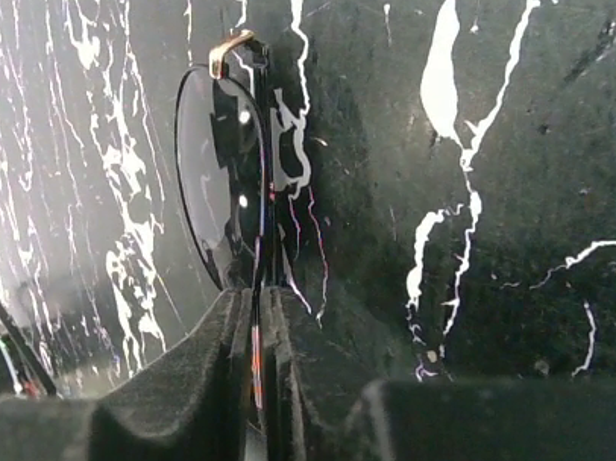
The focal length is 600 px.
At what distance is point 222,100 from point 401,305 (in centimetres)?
7.9

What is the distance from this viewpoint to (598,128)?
0.321ft

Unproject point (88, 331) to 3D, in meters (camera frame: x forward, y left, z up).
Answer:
(0.376, 0.141, -0.065)

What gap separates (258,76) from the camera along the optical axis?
6.15 inches

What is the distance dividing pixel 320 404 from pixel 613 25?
71 millimetres

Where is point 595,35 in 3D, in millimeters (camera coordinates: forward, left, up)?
(94, -44, 30)

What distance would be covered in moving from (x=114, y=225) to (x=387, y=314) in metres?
0.174

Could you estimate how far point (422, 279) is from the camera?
13.7 centimetres

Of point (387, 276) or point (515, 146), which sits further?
point (387, 276)

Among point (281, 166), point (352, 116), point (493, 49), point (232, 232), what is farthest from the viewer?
point (232, 232)

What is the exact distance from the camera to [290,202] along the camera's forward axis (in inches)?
6.58

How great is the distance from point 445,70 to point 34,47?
0.829 feet

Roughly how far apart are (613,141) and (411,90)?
4.1 cm

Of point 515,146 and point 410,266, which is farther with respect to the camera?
point 410,266

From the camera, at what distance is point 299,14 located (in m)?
0.142

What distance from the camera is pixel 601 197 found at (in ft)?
0.331

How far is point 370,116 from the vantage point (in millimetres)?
134

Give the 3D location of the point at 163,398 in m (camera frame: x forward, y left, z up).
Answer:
(0.079, 0.020, -0.023)

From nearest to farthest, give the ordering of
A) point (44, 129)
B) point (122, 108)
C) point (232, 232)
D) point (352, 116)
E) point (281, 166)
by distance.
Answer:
point (352, 116)
point (281, 166)
point (232, 232)
point (122, 108)
point (44, 129)

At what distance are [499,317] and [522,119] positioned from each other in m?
0.041

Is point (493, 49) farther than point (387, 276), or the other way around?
point (387, 276)

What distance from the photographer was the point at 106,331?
13.48 inches

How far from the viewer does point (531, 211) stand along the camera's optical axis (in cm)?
11.1
